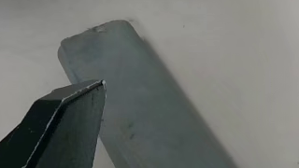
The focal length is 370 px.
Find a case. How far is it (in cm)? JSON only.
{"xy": [151, 145], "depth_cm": 22.2}
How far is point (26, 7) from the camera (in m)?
0.31
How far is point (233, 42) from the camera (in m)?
0.30
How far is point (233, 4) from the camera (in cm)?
32.7
